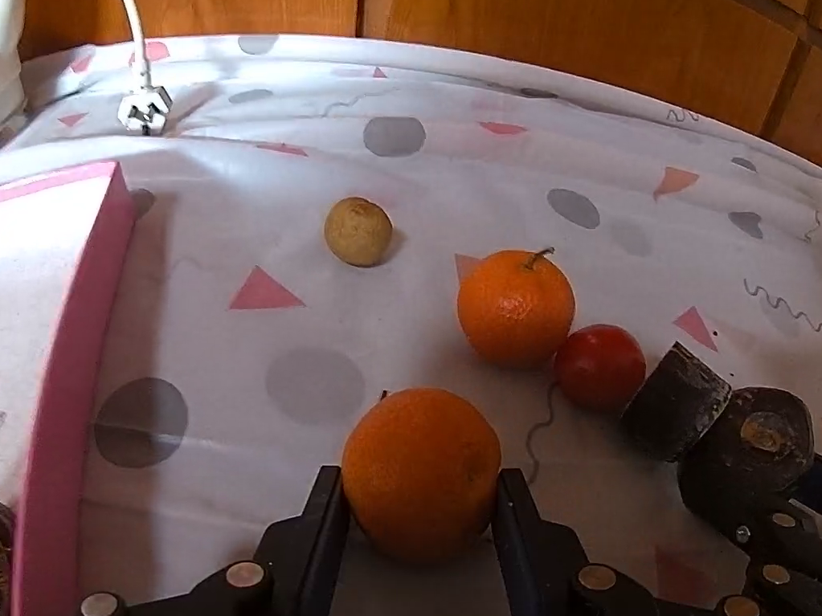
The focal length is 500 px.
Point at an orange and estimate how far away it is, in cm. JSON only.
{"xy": [423, 457], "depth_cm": 10.2}
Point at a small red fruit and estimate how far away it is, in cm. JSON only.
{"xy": [598, 366], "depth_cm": 14.8}
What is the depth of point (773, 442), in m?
0.128
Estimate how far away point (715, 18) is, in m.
0.293
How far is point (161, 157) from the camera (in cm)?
20.3
